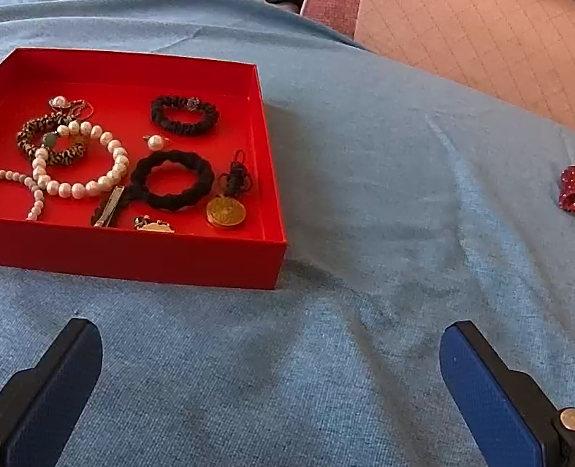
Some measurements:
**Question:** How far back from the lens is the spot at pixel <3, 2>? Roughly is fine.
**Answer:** 20 inches

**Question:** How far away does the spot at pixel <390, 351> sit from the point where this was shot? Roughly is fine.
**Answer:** 9 inches

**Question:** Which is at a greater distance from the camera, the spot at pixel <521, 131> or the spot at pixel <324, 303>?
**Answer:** The spot at pixel <521, 131>

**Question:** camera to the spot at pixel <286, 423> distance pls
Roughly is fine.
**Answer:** 7 inches

